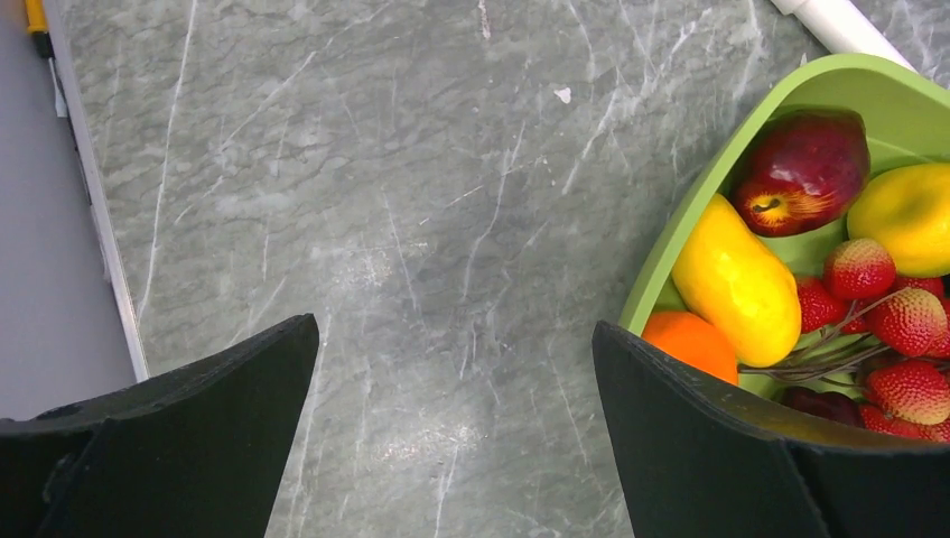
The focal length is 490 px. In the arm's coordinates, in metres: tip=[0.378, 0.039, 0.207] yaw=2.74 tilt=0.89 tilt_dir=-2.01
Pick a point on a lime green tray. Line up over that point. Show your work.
Lime green tray: at (862, 83)
Going straight down, the gripper lands at: (451, 295)
Gap right in the image ≈ 0.238 m
Gap up in the image ≈ 0.131 m
Image right, in the arm's axes = (cos(yaw), sin(yaw)) = (cos(2.74), sin(2.74)) = (-0.920, 0.391)
Image up, in the arm's axes = (-sin(yaw), cos(yaw)) = (-0.391, -0.920)
Move = gap right × image right + gap up × image up = 0.238 × (-0.920, 0.391) + 0.131 × (-0.391, -0.920) = (-0.270, -0.027) m
Target = tip + move = (0.378, 0.039) + (-0.270, -0.027) = (0.108, 0.012) m
Distance to move = √((-0.270)² + (-0.027)²) = 0.271 m
Lined up to begin with (within 0.02 m)? 0.271 ≥ 0.02, so no
